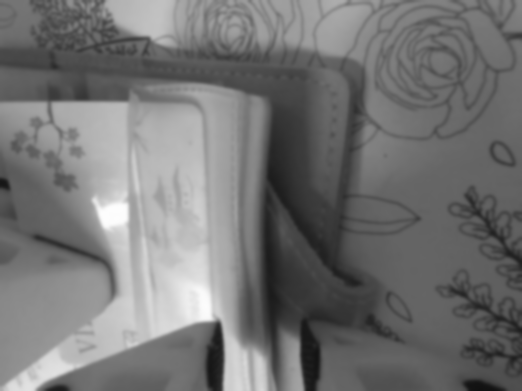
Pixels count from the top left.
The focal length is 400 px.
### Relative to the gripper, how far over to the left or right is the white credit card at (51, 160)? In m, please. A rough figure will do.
left by 0.05

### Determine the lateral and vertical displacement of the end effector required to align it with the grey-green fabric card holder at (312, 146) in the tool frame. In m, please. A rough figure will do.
right by 0.01; up by 0.04

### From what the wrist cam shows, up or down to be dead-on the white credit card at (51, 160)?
up

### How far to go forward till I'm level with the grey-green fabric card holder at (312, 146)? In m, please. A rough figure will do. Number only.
0.01

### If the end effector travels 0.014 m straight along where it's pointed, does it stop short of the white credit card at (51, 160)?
yes

